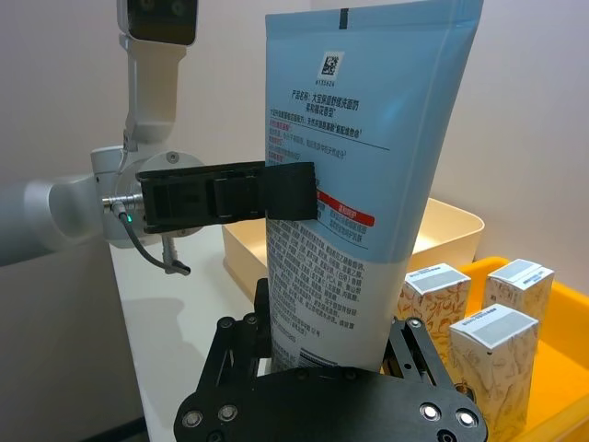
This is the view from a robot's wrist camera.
Prompt: Which one is closer up, the spot at (442, 15) or the spot at (531, 82)?
1. the spot at (531, 82)
2. the spot at (442, 15)
Response: 2. the spot at (442, 15)

Prompt: What distance is the spot at (183, 266) from the camera at?
1. 0.12 m
2. 0.25 m
3. 0.51 m
Response: 2. 0.25 m

Prompt: If I'm looking through this camera, how far away is the spot at (68, 277)?
1. 3.02 m
2. 1.90 m
3. 0.75 m
4. 1.19 m
Response: 3. 0.75 m

Prompt: From where the camera is, is the spot at (275, 42) the more distant one compared to the spot at (363, 35)?
1. Yes
2. No
Response: 1. Yes

Prompt: What's the camera depth reading for the spot at (234, 45)?
1. 0.75 m
2. 0.52 m
Response: 1. 0.75 m

